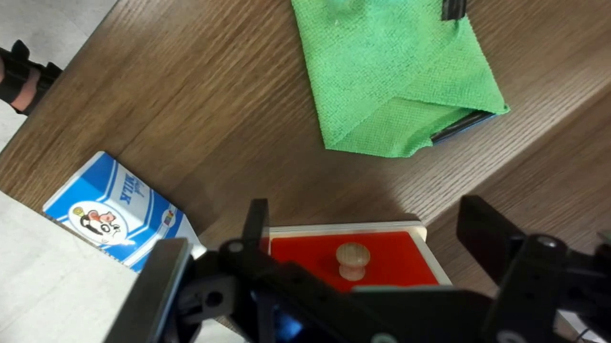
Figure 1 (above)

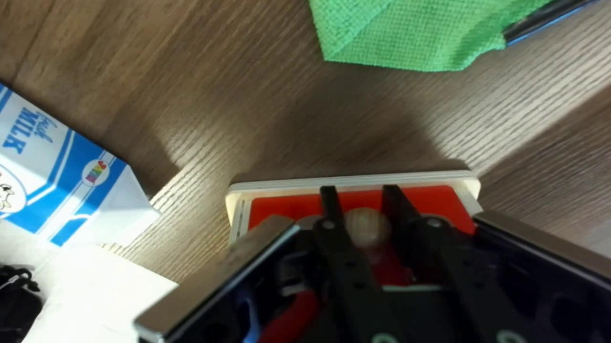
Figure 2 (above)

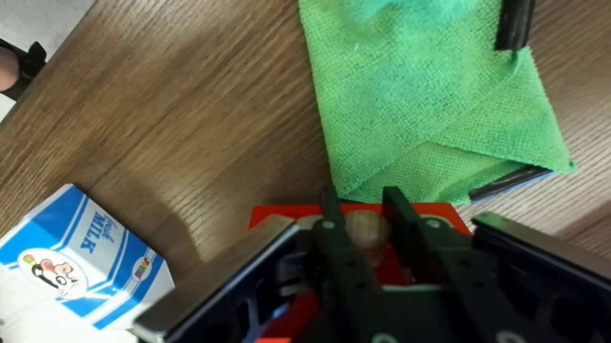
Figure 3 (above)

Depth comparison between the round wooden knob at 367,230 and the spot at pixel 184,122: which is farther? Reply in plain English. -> Of the round wooden knob at 367,230 and the spot at pixel 184,122, the camera is farther from the spot at pixel 184,122.
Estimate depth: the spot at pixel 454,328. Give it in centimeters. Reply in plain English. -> The depth of the spot at pixel 454,328 is 8.1 cm.
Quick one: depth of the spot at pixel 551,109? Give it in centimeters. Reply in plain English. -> The range from the camera to the spot at pixel 551,109 is 18.5 cm.
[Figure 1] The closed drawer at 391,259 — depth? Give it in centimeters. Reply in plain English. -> The camera is separated from the closed drawer at 391,259 by 26.1 cm.
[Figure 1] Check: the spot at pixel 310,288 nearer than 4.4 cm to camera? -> no
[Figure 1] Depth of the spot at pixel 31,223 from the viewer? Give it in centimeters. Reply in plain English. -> From the lens, the spot at pixel 31,223 is about 113.3 cm away.
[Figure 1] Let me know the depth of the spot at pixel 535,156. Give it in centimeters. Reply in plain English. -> The scene depth at the spot at pixel 535,156 is 28.3 cm.
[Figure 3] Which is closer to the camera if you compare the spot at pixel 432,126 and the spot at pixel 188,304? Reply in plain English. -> Checking the spot at pixel 432,126 against the spot at pixel 188,304, the one with less depth is the spot at pixel 188,304.
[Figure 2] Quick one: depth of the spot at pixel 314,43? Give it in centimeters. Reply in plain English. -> From where the picture was taken, the spot at pixel 314,43 is about 16.7 cm away.
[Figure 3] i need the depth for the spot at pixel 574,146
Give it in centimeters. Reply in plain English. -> The spot at pixel 574,146 has a depth from the camera of 20.5 cm.
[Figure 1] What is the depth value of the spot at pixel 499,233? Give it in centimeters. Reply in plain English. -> Seen from the camera, the spot at pixel 499,233 lies at a depth of 12.8 cm.
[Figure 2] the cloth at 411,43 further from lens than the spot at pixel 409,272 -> yes
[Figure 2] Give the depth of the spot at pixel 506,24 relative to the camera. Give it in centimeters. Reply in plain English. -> Seen from the camera, the spot at pixel 506,24 lies at a depth of 15.3 cm.
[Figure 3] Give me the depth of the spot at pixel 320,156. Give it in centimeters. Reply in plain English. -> In camera coordinates, the spot at pixel 320,156 has a depth of 21.4 cm.
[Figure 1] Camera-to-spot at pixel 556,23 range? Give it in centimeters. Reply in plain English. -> Along the camera's viewing axis, the spot at pixel 556,23 is 23.8 cm out.
